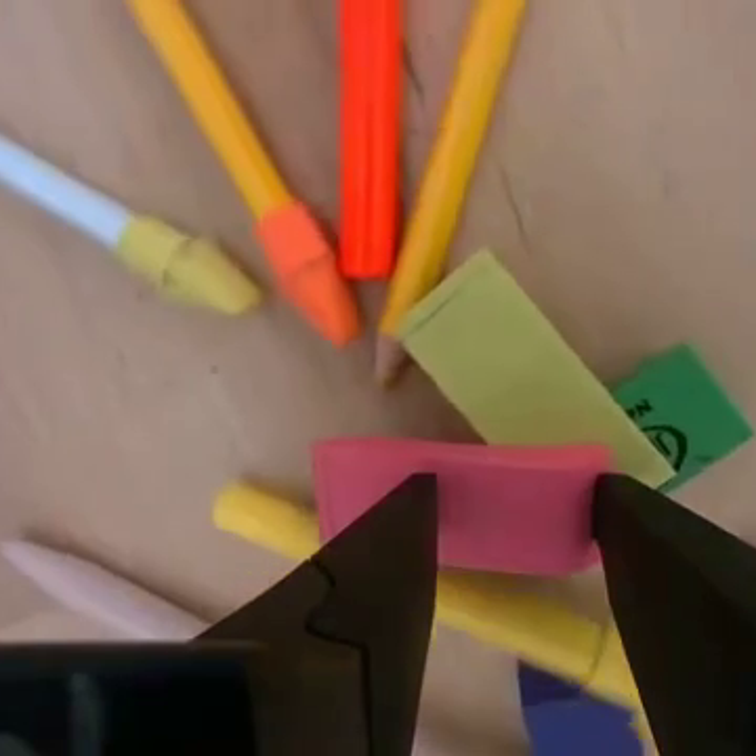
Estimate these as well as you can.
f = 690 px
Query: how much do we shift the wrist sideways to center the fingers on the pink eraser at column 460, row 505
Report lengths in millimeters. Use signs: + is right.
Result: -11
